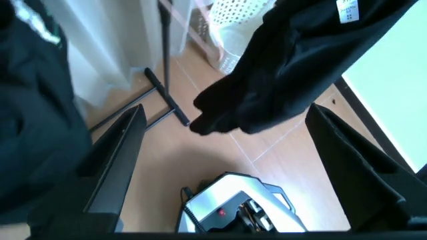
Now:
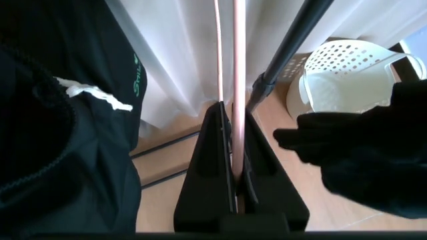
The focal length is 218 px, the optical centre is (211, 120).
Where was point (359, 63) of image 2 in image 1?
[253, 9]
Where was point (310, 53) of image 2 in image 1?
[211, 4]
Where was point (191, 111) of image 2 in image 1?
[123, 81]
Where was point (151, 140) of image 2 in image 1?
[89, 121]
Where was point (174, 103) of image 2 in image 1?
[105, 78]
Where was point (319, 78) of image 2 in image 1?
[229, 31]
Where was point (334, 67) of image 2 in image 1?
[237, 17]
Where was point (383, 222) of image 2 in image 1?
[300, 131]
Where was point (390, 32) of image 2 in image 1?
out of view
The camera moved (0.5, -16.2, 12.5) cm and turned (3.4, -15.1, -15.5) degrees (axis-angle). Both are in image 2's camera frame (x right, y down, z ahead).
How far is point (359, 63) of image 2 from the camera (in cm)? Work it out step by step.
Same point in image 1: (253, 9)
Lens distortion: small
Without the rotation = (253, 9) rotated by (-3.4, 15.1, 15.5) degrees = (345, 38)
Shift in y = 38 - 63 = -25 px
Pixels from centre = 38 - 120 = -82 px
Depth = (focal length * move down - pixels from centre * move ahead) / shift = (218 * (-16.2) - (-82) * 12.5) / (-25) = (-3531.6 - (-1025)) / (-25) = -2506.6 / (-25) = 100.3 cm
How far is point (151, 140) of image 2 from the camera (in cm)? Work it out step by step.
Same point in image 1: (89, 121)
Lens distortion: small
Without the rotation = (89, 121) rotated by (-3.4, 15.1, 15.5) degrees = (158, 111)
Shift in y = 111 - 140 = -29 px
Pixels from centre = 111 - 120 = -9 px
Depth = (focal length * move down - pixels from centre * move ahead) / shift = (218 * (-16.2) - (-9) * 12.5) / (-29) = (-3531.6 - (-112.5)) / (-29) = -3419.1 / (-29) = 117.9 cm
